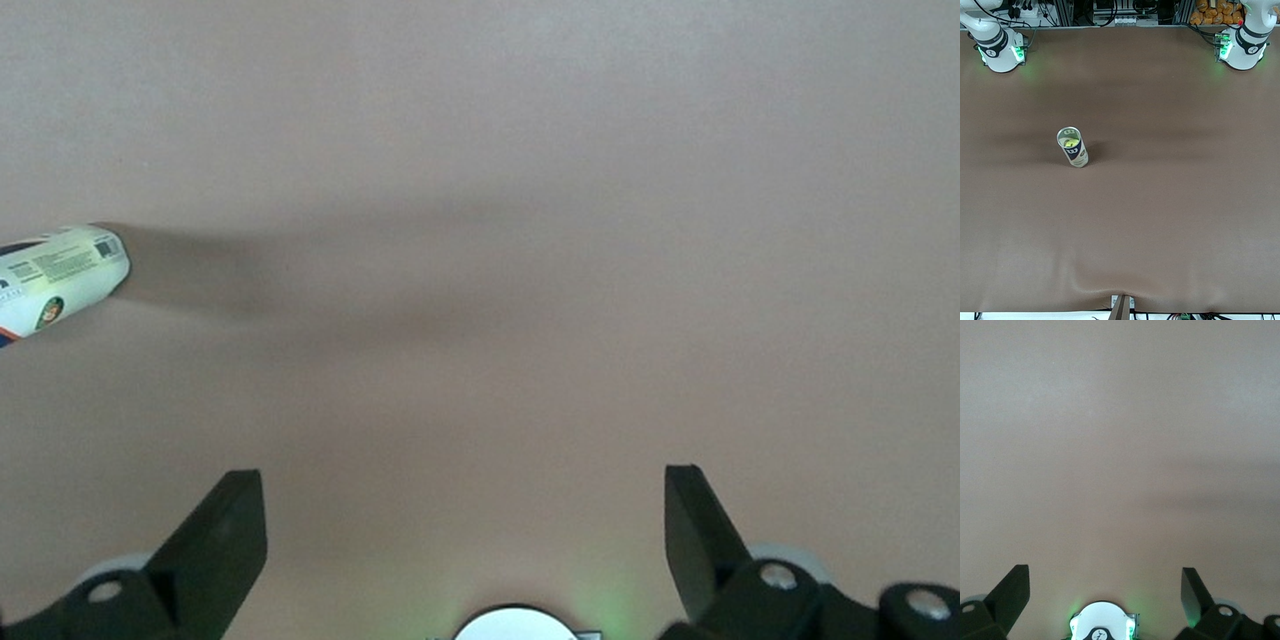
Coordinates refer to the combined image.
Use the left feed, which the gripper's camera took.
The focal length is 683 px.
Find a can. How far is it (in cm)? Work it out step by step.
Location: (23, 290)
Endpoints: (3, 247), (42, 328)
Span in the image = √((42 − 3)² + (328 − 247)²) = 90 px
Physical span ≈ 6.9 cm
Distance from the camera = focal length × physical span / span in the image = 683 × 6.9 / 90 = 52.4 cm
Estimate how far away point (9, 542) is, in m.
0.713
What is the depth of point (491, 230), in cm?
63.5
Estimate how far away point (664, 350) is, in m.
0.655
